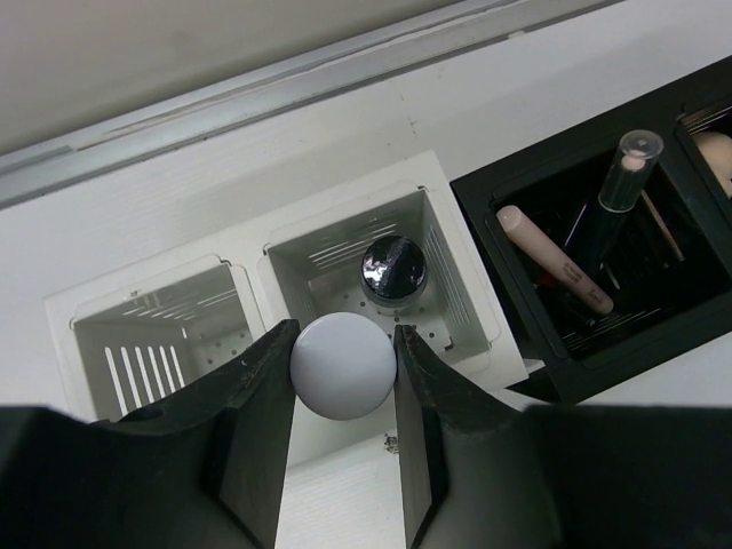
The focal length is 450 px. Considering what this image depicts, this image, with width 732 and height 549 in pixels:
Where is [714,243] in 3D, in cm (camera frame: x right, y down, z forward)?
(14.8, -1.6, 18.5)

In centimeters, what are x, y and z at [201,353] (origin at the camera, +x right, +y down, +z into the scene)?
(-10.6, 4.8, 29.6)

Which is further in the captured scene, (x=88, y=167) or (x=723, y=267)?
(x=88, y=167)

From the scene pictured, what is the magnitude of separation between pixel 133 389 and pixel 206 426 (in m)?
0.184

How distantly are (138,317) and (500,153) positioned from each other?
0.870ft

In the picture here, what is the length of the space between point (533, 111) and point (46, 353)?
0.405 meters

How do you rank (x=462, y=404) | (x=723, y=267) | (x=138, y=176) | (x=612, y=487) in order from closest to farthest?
(x=612, y=487)
(x=462, y=404)
(x=723, y=267)
(x=138, y=176)

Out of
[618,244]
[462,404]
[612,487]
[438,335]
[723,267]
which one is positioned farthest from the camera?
[438,335]

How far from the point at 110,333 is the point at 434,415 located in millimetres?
196

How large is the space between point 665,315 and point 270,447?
174 mm

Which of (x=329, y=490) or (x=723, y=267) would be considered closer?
(x=723, y=267)

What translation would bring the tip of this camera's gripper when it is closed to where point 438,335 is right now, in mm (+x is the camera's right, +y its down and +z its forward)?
(56, 19, 145)

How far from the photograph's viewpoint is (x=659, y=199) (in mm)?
201

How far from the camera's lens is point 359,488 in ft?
0.985

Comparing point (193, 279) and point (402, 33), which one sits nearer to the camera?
point (193, 279)

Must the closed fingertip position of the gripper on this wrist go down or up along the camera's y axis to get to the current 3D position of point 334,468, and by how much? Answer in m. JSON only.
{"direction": "down", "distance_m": 0.110}

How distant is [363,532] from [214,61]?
36.5 cm

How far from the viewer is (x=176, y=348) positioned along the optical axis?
0.278 m

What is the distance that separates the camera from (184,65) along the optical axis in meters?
0.344

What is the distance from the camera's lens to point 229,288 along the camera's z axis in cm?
22.7

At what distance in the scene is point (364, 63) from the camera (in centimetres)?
35.8

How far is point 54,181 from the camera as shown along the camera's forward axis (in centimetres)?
35.6

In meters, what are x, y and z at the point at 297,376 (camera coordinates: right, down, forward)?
(-0.018, 0.027, 0.127)

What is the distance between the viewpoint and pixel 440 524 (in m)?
0.069

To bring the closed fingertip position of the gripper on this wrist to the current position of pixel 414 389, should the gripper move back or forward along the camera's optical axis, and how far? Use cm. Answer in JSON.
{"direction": "back", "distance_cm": 6.0}

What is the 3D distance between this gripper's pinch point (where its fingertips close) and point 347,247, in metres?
0.079

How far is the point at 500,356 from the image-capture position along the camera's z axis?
0.183 metres
